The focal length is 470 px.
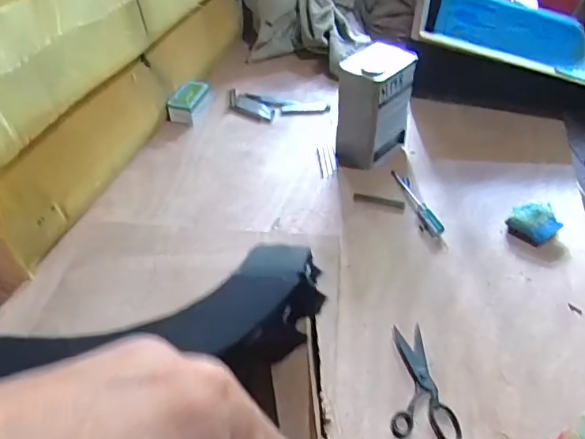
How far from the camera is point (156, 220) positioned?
38.03 inches

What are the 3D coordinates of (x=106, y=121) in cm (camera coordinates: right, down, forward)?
(-40.8, -21.7, 105.6)

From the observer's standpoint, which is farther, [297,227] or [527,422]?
[297,227]

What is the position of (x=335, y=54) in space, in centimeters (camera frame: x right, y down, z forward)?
(13.3, -50.3, 141.1)

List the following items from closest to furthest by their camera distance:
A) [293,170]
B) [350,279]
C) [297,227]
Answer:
[350,279]
[297,227]
[293,170]

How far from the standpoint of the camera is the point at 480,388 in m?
0.697

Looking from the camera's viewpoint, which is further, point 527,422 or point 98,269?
point 98,269

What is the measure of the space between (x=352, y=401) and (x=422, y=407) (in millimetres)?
103

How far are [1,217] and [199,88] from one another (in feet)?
1.966

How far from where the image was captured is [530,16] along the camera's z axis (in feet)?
4.496

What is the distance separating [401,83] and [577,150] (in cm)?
172.8

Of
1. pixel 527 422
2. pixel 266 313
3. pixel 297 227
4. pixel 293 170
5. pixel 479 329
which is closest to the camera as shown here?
pixel 266 313

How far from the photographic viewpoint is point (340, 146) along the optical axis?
1.088 m

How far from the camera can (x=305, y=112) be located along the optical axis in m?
1.295

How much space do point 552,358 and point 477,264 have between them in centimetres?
21.2

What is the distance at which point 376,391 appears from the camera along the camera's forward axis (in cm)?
69.8

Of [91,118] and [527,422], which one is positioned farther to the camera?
[91,118]

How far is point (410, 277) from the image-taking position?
0.858 meters

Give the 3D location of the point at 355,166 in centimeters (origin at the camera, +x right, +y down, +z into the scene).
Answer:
(14.9, -12.3, 108.5)

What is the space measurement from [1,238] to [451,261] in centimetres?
78.6

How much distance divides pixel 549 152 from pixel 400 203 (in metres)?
0.453

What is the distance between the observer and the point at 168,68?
126.2cm

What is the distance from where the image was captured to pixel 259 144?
3.845ft
